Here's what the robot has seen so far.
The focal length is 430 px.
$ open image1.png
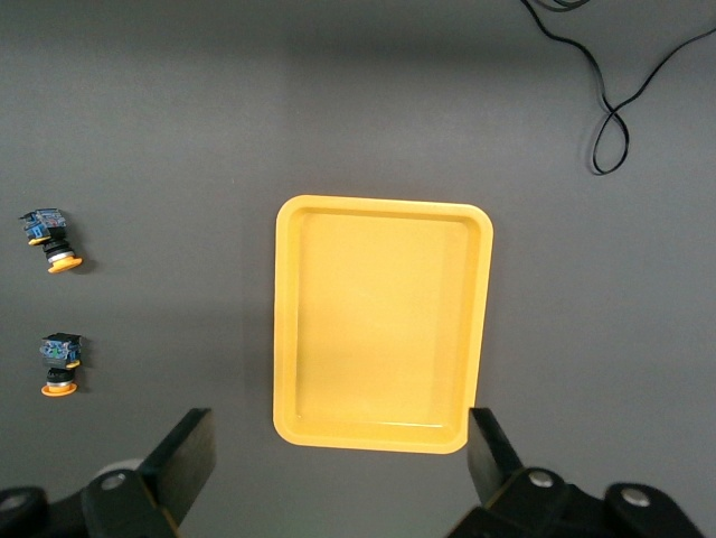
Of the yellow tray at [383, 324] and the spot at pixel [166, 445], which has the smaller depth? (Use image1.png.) spot at pixel [166, 445]
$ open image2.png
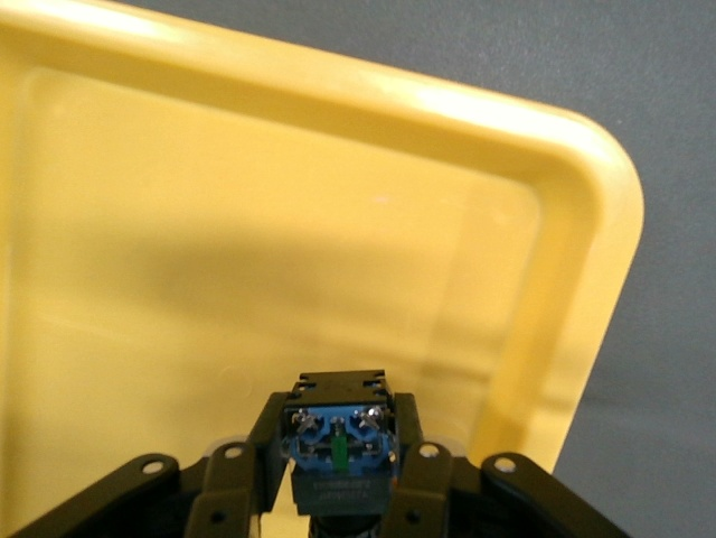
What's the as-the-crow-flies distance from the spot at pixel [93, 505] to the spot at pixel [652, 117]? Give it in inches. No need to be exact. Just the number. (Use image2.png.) 8
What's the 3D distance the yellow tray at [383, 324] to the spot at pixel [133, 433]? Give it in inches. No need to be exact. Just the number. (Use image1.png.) 16
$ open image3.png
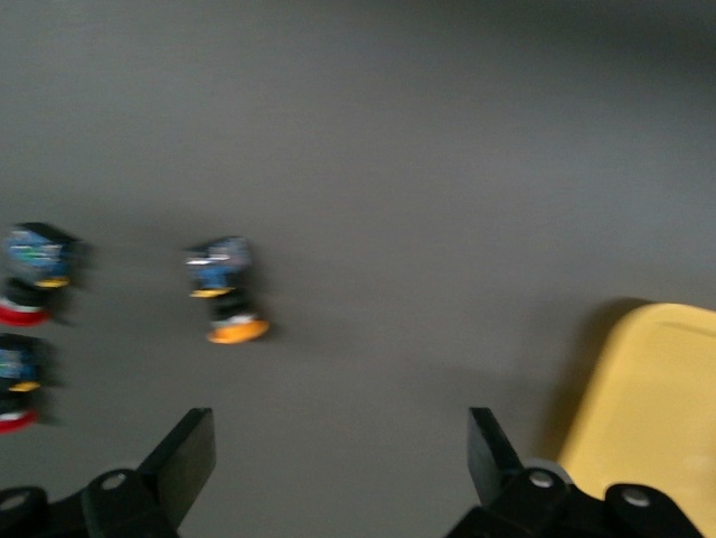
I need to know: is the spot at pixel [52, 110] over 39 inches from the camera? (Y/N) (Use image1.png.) N
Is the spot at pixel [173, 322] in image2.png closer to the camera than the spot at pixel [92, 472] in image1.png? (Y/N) Y
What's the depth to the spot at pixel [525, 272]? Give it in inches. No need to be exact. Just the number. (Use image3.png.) 13
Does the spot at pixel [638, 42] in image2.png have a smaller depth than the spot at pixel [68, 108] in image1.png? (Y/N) Y
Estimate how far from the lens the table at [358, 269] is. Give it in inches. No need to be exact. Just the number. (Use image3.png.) 14
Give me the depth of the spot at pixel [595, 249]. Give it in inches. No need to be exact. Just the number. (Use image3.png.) 13
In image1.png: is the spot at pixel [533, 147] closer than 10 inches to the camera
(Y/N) N
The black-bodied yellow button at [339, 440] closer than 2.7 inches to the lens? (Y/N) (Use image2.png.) N
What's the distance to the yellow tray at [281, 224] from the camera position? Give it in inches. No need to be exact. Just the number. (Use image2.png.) 7
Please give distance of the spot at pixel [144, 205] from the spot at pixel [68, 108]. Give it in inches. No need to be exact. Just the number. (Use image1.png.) 6
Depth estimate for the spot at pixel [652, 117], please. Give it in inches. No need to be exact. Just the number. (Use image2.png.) 6
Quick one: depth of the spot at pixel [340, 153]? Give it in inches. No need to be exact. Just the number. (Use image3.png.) 13
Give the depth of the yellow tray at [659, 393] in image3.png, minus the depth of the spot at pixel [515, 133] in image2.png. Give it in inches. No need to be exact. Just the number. 9
